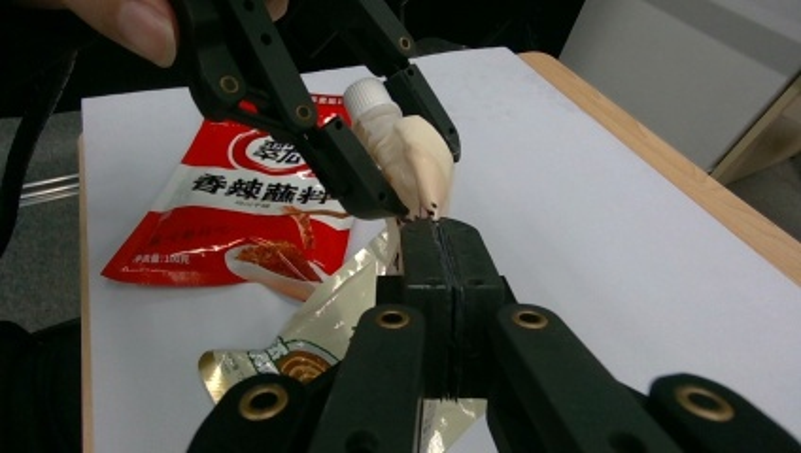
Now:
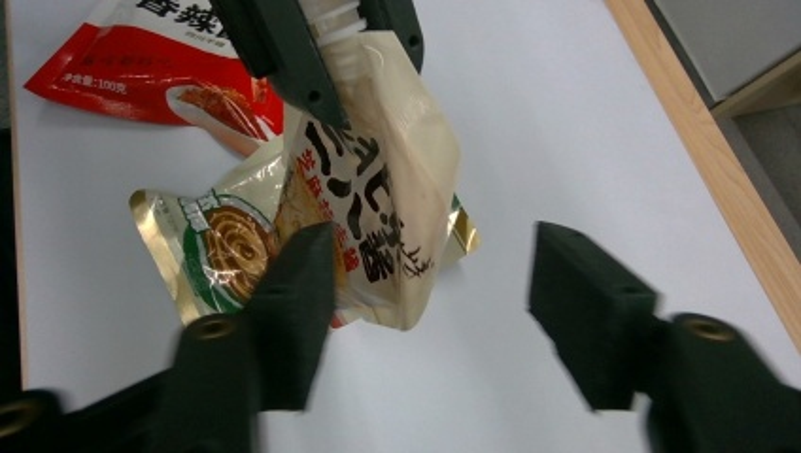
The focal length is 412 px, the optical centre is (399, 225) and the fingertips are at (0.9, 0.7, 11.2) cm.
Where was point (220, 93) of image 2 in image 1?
[273, 246]
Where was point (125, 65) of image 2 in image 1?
[187, 238]
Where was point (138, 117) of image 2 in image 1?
[201, 283]
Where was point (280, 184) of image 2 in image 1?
[342, 320]
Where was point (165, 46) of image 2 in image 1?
[219, 216]
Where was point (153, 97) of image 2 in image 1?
[214, 261]
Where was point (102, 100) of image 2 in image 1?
[169, 273]
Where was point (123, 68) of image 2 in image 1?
[186, 242]
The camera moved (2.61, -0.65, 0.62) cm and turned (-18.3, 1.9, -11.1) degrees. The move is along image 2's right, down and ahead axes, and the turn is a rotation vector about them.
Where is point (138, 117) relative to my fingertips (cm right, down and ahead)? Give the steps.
In image 1: (201, 283)
Lens distortion: small
With the camera's turn undone = (201, 283) rotated by (18.3, -1.9, 11.1) degrees = (185, 108)
Parallax in x = 185 - 138 = 47 px
Pixels from centre = 185 - 399 = -214 px
Depth = (focal length * move right - pixels from centre * move ahead) / parallax = (412 * 2.61 - (-214) * 0.62) / 47 = (1075.32 - (-132.68)) / 47 = 1208 / 47 = 25.7 cm
Right of the camera ~ -16.5 cm
Down from the camera ~ -6.8 cm
From the fingertips = (right, down, depth) - fingertips = (-16.5, -6.8, 25.7) - (0.9, 0.7, 11.2) = (-17.4, -7.5, 14.5) cm
Would closing now pinch that exact spot? no
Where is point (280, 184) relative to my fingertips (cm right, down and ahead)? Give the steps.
In image 1: (342, 320)
Lens distortion: small
With the camera's turn undone = (342, 320) rotated by (18.3, -1.9, 11.1) degrees = (325, 174)
Parallax in x = 325 - 280 = 45 px
Pixels from centre = 325 - 399 = -74 px
Depth = (focal length * move right - pixels from centre * move ahead) / parallax = (412 * 2.61 - (-74) * 0.62) / 45 = (1075.32 - (-45.88)) / 45 = 1121.2 / 45 = 24.9 cm
Right of the camera = (x - centre x) * depth / focal length = (280 - 399) * 24.9 / 412 = -7.2 cm
Down from the camera = (y - centre y) * depth / focal length = (184 - 225) * 24.9 / 412 = -2.5 cm
From the fingertips = (right, down, depth) - fingertips = (-7.2, -2.5, 24.9) - (0.9, 0.7, 11.2) = (-8.1, -3.2, 13.7) cm
Would closing now pinch that exact spot? no
